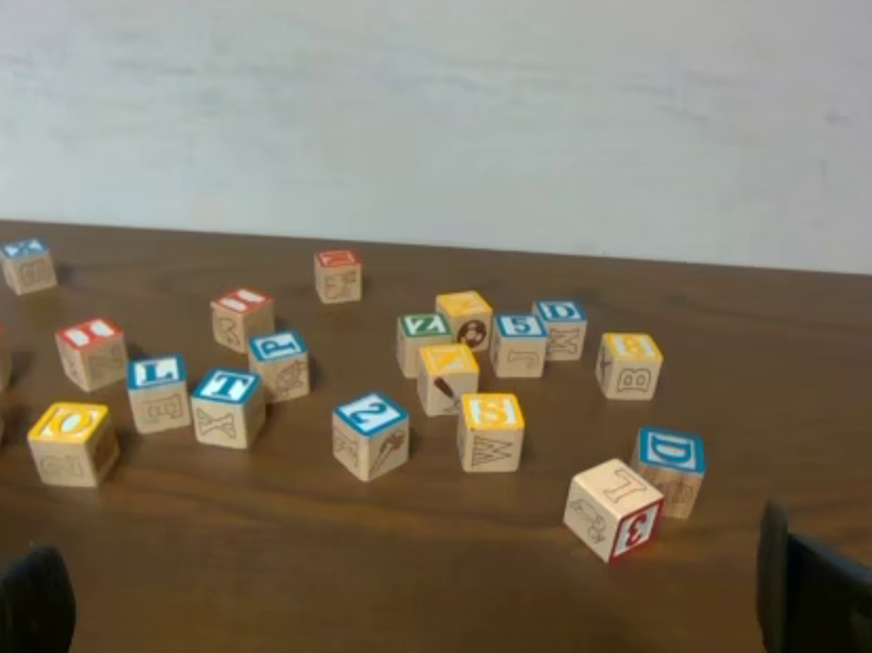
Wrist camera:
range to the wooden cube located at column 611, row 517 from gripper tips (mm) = 227
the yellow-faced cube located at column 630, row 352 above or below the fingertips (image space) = above
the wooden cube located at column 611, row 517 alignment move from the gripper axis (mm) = right by 87, down by 118
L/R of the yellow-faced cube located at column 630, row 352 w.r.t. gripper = right
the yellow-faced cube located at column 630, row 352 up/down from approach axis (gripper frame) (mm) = down by 95
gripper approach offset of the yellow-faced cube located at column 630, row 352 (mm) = 301
